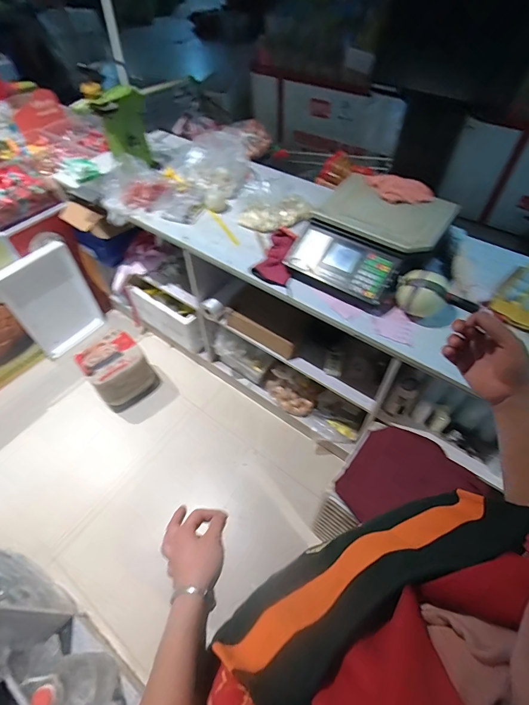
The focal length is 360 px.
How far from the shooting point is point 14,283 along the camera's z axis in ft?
5.598

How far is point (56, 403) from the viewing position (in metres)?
1.628

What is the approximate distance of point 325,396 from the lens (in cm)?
149.2

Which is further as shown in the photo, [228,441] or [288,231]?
[228,441]

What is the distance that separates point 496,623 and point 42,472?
1.784m

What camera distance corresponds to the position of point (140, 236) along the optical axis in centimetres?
162.3

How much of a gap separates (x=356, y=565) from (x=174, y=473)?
1401 millimetres

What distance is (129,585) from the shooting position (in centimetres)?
131.1

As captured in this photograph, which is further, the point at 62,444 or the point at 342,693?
the point at 62,444

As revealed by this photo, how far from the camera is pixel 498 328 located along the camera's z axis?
447 millimetres

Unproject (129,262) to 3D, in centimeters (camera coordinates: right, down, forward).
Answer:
(-62.9, -41.8, 165.4)

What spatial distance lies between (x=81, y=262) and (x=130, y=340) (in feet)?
1.726

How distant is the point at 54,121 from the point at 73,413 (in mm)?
1521

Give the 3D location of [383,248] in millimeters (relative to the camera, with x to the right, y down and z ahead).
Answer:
(324, -285, 974)

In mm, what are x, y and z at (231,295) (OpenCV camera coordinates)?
(-122, -211, 1314)

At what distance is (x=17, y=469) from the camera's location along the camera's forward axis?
1.532 m

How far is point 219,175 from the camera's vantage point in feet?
4.544

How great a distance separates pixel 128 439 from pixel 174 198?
107.7 cm

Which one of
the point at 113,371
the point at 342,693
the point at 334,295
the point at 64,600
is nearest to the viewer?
the point at 342,693

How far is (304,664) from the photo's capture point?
0.738 feet

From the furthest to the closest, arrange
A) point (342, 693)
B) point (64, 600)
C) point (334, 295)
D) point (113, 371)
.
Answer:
point (113, 371) > point (64, 600) > point (334, 295) > point (342, 693)

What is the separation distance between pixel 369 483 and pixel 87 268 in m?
1.708

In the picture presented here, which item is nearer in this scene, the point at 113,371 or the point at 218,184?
the point at 218,184
